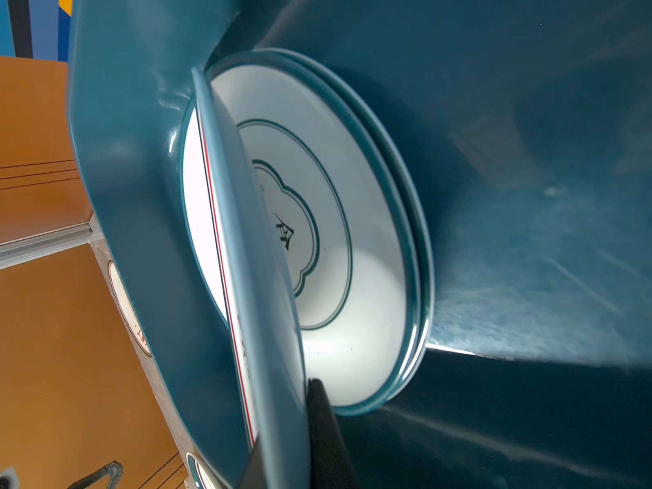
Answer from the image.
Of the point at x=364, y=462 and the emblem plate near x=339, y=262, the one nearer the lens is the emblem plate near x=339, y=262.
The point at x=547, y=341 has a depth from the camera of 10.4 centimetres.
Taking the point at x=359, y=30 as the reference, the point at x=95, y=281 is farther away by 54.1 centimetres.
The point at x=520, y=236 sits 9.8 centimetres from the camera.
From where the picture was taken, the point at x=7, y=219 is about 43.5 centimetres away.
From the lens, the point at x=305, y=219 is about 12.2 centimetres away.
